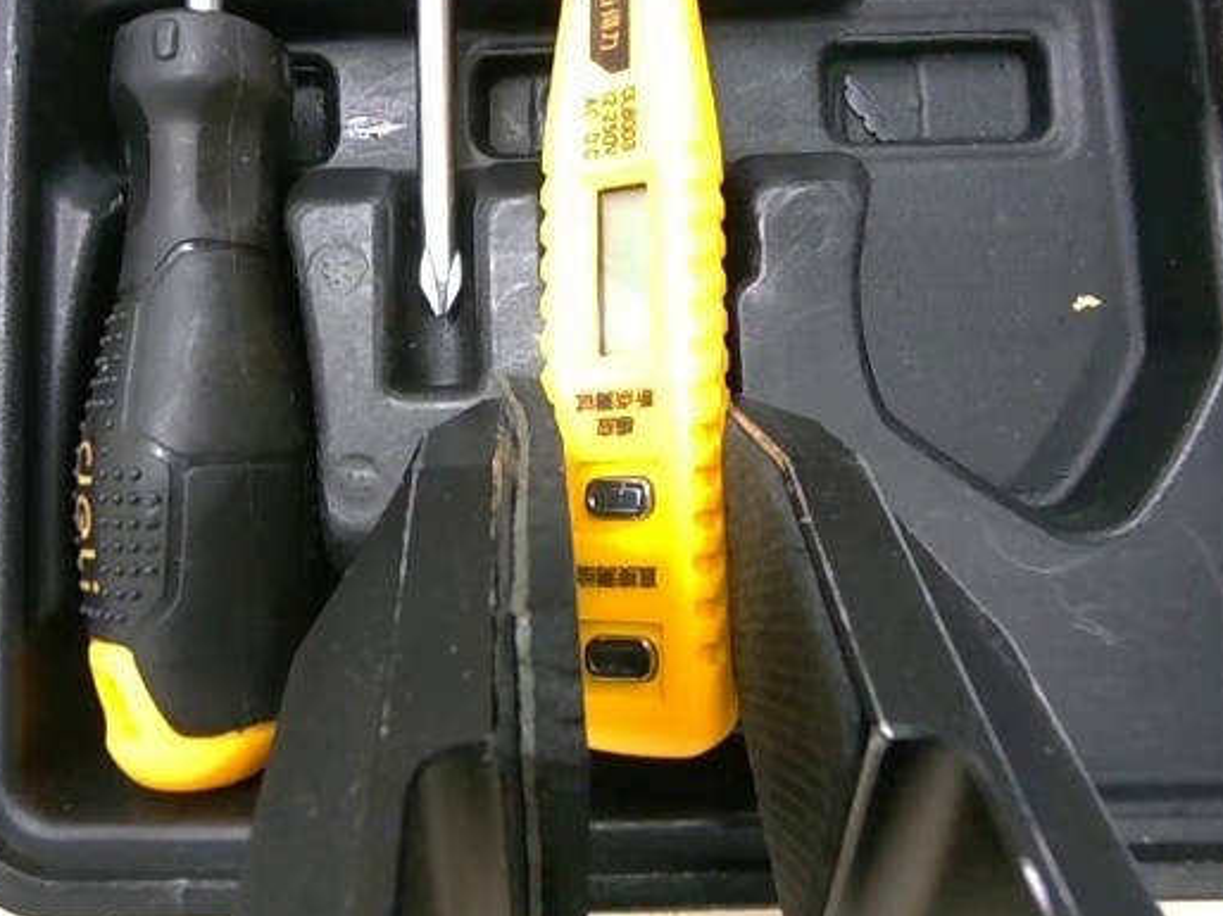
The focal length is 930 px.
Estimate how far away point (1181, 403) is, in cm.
10.0
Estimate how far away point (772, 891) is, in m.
0.087
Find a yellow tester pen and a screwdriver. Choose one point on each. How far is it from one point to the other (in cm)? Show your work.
Yellow tester pen: at (634, 310), depth ≈ 9.2 cm
Screwdriver: at (196, 453), depth ≈ 9.8 cm
Difference in the image plane ≈ 4.8 cm
Depth difference = 9.8 - 9.2 = 0.6 cm
Distance = √(difference in the image plane² + depth difference²) = √(4.8² + 0.6²) = 4.8 cm
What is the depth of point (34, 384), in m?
0.103
